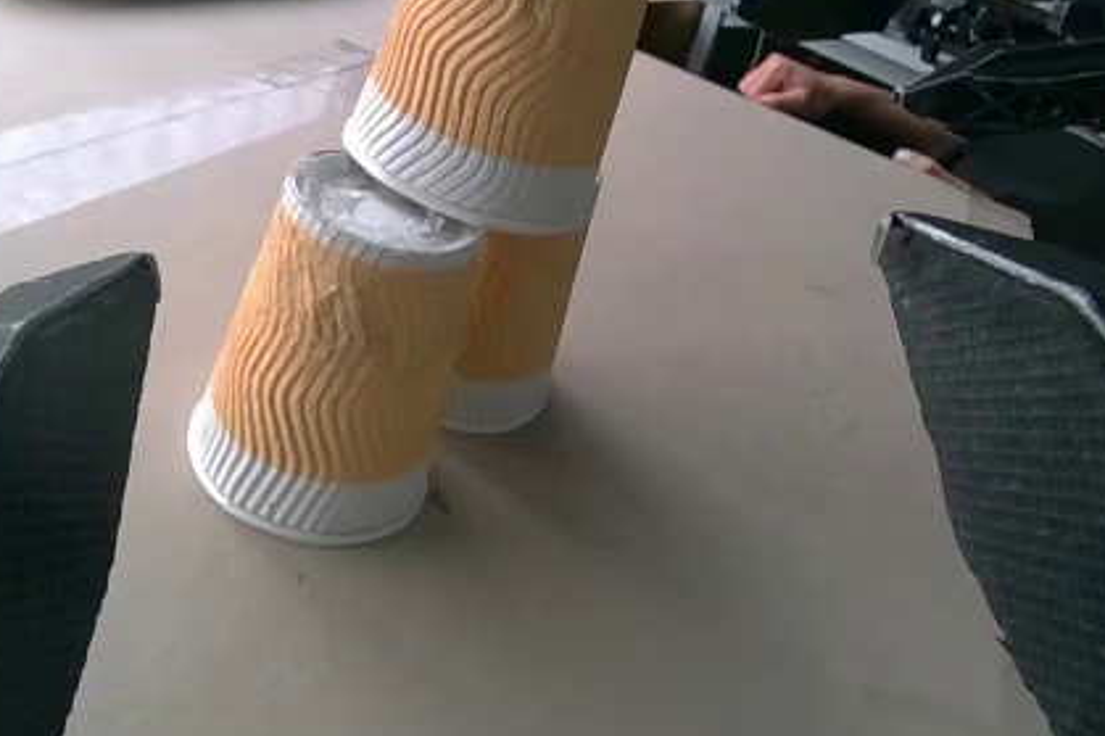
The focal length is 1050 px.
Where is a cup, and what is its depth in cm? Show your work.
Location: (315, 423)
Opposite edges: (277, 535), (410, 201)
Apparent size = √((410 - 277)² + (535 - 201)²) = 360 px
True size ≈ 9.0 cm
Distance = focal length · true size / apparent size = 1050 · 9.0 / 360 = 26.2 cm
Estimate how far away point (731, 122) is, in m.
0.719
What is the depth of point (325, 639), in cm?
23.4
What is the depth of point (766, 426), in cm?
37.4
